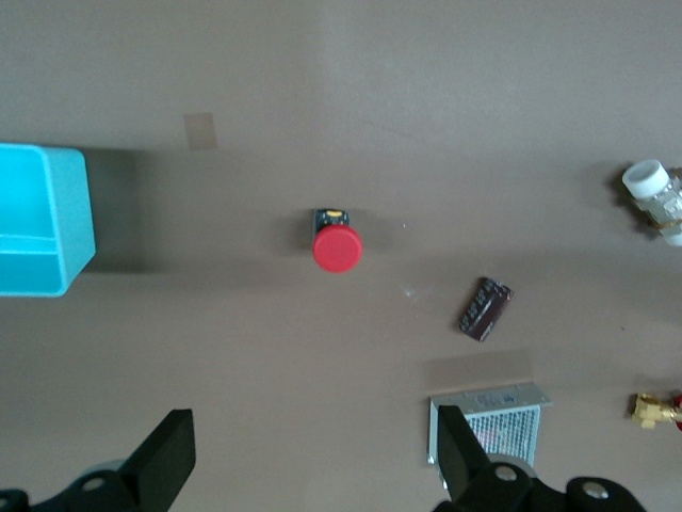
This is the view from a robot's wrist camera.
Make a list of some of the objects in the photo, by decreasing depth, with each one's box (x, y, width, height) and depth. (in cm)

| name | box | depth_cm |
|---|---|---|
| brass valve | [632, 394, 50, 35] | 49.8 |
| clear bottle white cap | [622, 160, 48, 39] | 38.3 |
| blue plastic bin | [0, 143, 95, 154] | 35.4 |
| red push button | [312, 225, 50, 48] | 31.6 |

